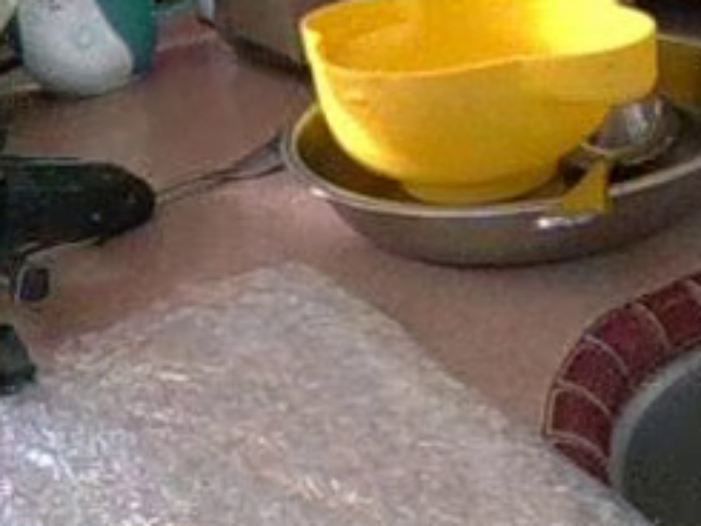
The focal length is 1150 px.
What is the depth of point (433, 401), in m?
0.281
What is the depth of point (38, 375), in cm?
33.9
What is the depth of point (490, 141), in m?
0.377
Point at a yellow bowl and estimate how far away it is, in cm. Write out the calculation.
Location: (456, 92)
Opposite edges: (325, 113), (653, 68)
Apparent span = sqrt((653 - 325)**2 + (113 - 68)**2) = 331 px
Physical span ~ 11.1 cm
Depth = focal length * physical span / apparent span = 1150 * 11.1 / 331 = 38.6 cm
